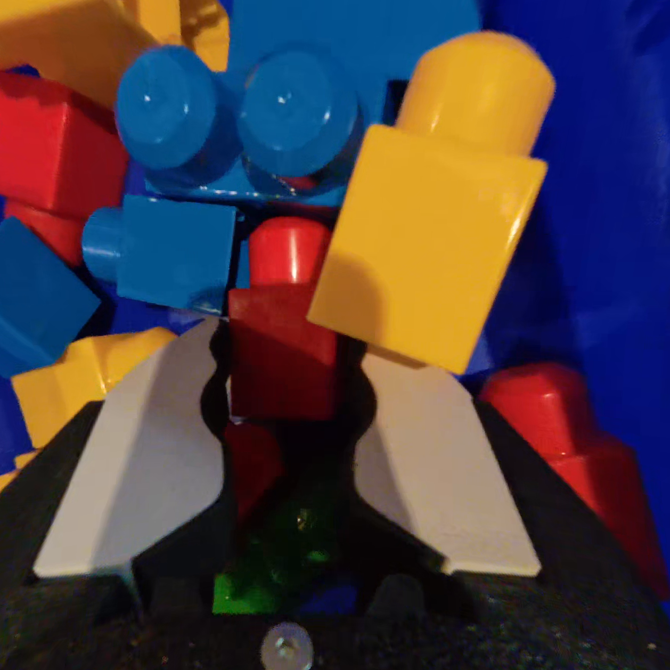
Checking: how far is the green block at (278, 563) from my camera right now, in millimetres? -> 119
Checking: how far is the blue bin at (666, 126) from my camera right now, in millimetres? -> 83
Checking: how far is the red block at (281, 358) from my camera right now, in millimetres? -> 119
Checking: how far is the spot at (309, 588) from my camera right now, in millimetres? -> 131
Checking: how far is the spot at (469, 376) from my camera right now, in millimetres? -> 141
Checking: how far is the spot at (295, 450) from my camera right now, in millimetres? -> 146
